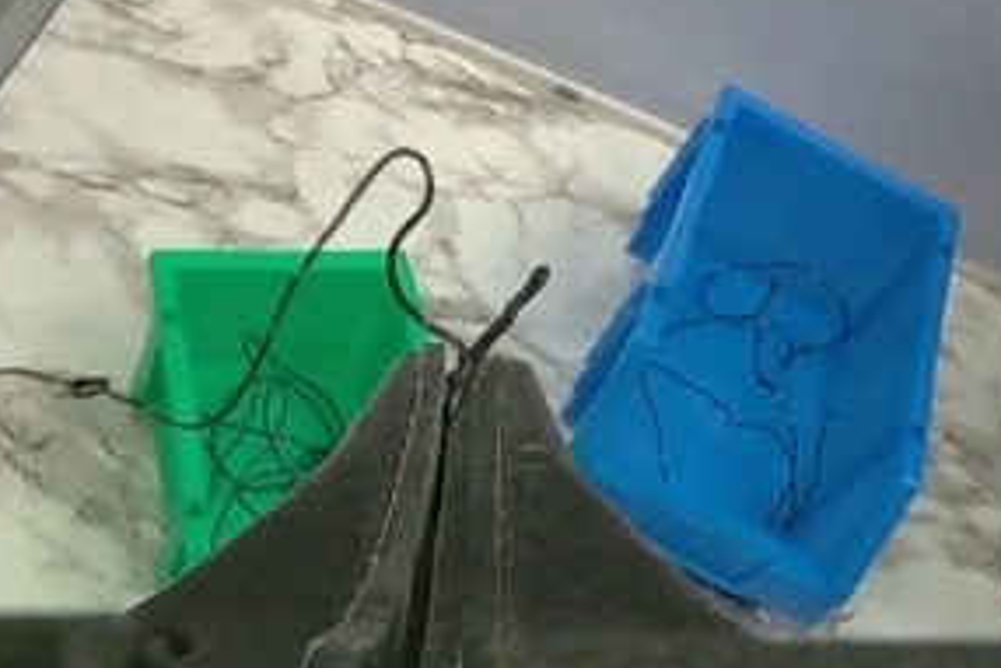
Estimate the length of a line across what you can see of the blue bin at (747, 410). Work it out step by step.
Physical span ≈ 15.6 cm
Edge pixels: (631, 290), (926, 437)
Span in pixels = sqrt((926 - 631)^2 + (437 - 290)^2) = 330 px
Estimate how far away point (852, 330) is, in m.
0.803
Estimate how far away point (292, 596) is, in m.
0.081
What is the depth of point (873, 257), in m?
0.790
